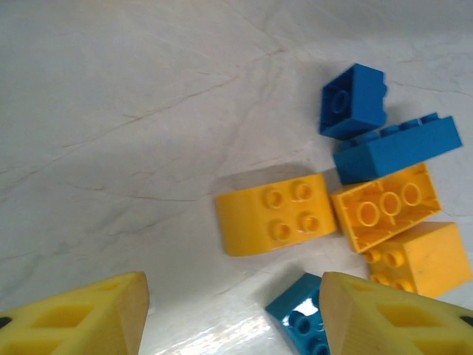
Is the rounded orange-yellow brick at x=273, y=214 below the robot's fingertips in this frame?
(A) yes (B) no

(B)

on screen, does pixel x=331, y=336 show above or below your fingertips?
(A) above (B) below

(B)

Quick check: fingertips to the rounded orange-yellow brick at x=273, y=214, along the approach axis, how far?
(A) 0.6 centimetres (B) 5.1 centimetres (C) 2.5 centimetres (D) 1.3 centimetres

(B)

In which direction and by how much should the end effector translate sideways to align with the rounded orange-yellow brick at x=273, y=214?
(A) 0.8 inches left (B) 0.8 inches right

(B)

